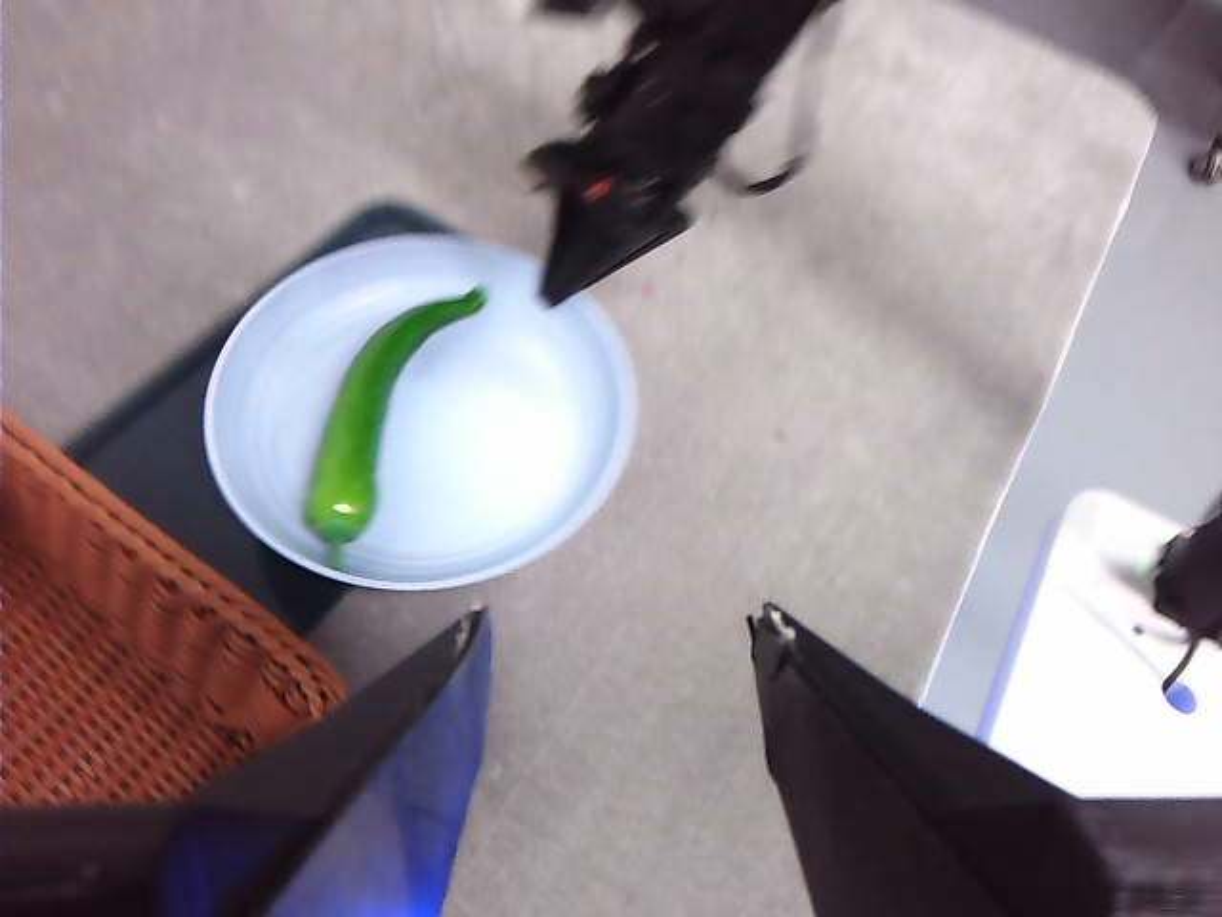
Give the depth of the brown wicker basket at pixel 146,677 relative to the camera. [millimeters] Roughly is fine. Approximately 385 mm
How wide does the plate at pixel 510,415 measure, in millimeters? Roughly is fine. Approximately 217 mm
